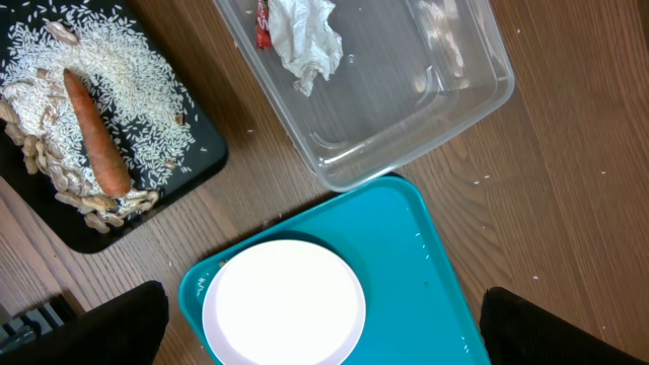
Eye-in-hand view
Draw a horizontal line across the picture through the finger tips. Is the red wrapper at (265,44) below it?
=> no
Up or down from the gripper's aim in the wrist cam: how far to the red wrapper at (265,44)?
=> up: 5.4 centimetres
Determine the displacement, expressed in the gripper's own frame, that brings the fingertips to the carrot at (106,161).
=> left: 20.9 centimetres, down: 4.6 centimetres, forward: 21.8 centimetres
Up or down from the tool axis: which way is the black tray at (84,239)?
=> down
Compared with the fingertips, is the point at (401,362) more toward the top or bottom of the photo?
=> bottom
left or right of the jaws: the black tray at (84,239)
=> left
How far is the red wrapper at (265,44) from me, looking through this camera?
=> 32.1 centimetres
